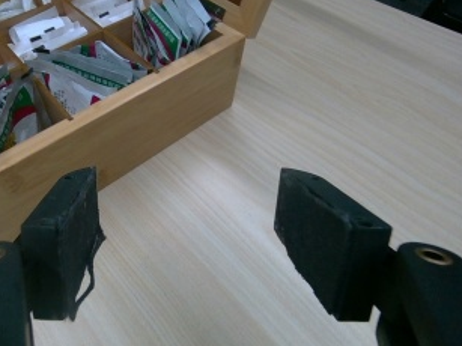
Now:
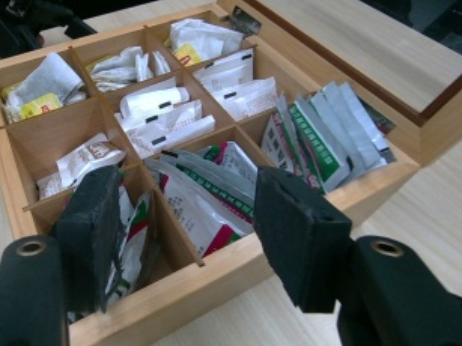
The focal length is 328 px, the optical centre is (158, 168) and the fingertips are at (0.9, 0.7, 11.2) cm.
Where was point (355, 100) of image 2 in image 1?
out of view
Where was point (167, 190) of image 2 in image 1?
[51, 86]
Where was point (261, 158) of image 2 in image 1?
[129, 53]
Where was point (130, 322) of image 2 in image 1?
[16, 161]
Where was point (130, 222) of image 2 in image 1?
[14, 103]
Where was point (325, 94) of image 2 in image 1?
out of view
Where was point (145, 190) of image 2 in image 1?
[25, 79]
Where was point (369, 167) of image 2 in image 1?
[198, 36]
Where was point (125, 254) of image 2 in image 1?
[18, 134]
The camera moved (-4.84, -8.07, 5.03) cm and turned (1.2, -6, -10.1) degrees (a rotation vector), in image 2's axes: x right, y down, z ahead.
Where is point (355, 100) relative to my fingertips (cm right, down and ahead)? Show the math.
Same point in image 1: out of view, so can't triangulate
Depth by eye ≈ 21.0 cm
Right of the camera = (x - centre x) * depth / focal length = (355 - 158) * 21.0 / 328 = 12.6 cm
Down from the camera = (y - centre y) * depth / focal length = (100 - 168) * 21.0 / 328 = -4.4 cm
Offset = (right, down, depth) - fingertips = (12.6, -4.4, 21.0) - (0.9, 0.7, 11.2) = (11.7, -5.1, 9.8) cm
Between the fingers? no
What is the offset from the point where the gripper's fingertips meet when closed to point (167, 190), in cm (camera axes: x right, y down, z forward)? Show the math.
Same point in image 1: (51, 86)
Lens distortion: small
Corrected for the turn = (51, 86) rotated by (-1.2, 6, 10.1) degrees = (103, 81)
Shift in y = 81 - 190 = -109 px
Pixels from centre = 81 - 168 = -87 px
Depth = (focal length * move down - pixels from centre * move ahead) / shift = (328 * (-8.07) - (-87) * 5.03) / (-109) = (-2646.96 - (-437.61)) / (-109) = -2209.35 / (-109) = 20.3 cm
Right of the camera = (x - centre x) * depth / focal length = (167 - 158) * 20.3 / 328 = 0.6 cm
Down from the camera = (y - centre y) * depth / focal length = (190 - 168) * 20.3 / 328 = 1.4 cm
Offset = (right, down, depth) - fingertips = (0.6, 1.4, 20.3) - (0.9, 0.7, 11.2) = (-0.3, 0.7, 9.1) cm
Between the fingers? no
